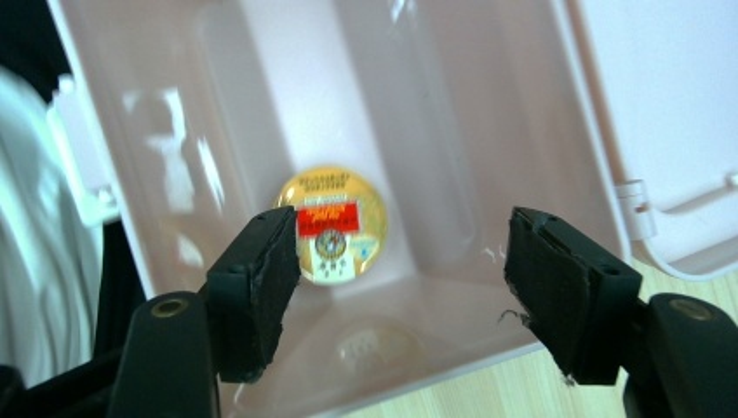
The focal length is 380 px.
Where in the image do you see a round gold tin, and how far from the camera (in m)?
(333,225), 0.221 m

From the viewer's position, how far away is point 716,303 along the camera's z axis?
0.881 ft

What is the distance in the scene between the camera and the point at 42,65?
290mm

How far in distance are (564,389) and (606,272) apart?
0.803ft

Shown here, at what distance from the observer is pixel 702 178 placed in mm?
167

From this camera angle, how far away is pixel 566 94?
0.134 m

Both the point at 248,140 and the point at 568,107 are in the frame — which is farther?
the point at 248,140

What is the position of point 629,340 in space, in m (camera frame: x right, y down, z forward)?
(0.046, 0.023, 0.066)

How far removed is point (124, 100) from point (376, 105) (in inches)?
6.22

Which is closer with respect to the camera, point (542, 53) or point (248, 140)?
point (542, 53)

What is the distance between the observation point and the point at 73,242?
270 mm

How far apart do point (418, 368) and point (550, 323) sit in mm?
64

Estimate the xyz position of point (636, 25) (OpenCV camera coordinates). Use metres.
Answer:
(0.115, -0.078, 0.161)

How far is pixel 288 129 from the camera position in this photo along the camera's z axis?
0.243m

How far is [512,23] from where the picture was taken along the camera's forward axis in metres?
0.153

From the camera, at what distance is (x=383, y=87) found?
24.6cm

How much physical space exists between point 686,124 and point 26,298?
0.394 m

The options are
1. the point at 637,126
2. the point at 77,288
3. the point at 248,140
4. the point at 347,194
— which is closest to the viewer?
the point at 637,126
